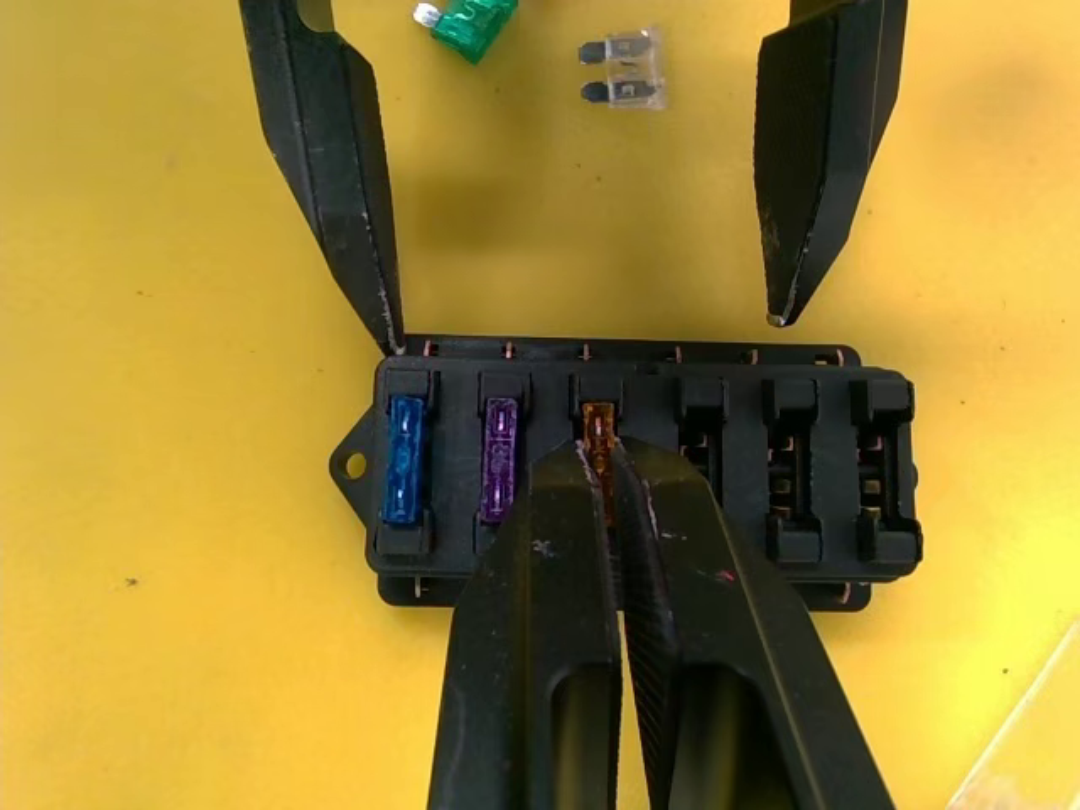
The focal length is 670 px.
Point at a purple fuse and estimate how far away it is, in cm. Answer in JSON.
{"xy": [500, 421], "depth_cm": 11.5}
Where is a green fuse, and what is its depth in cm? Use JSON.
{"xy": [469, 24], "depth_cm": 14.4}
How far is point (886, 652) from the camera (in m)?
0.129
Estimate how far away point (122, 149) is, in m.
0.144
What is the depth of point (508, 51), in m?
0.149
